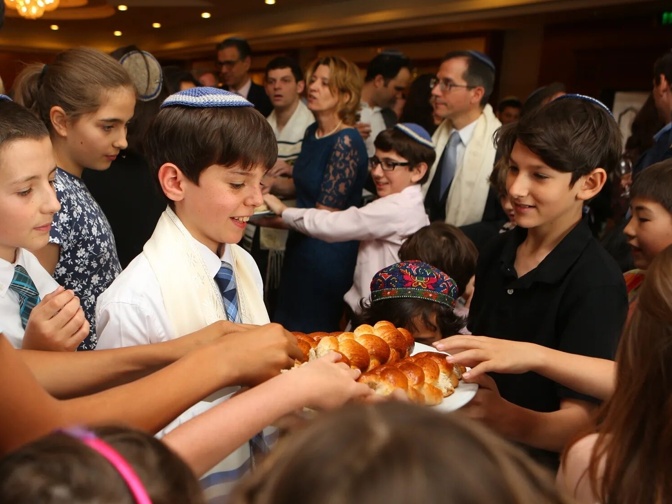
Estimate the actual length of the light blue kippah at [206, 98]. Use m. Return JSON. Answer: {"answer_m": 0.16}
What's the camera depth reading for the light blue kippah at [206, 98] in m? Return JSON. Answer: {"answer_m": 1.46}
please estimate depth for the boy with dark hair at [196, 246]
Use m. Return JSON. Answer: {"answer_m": 1.45}
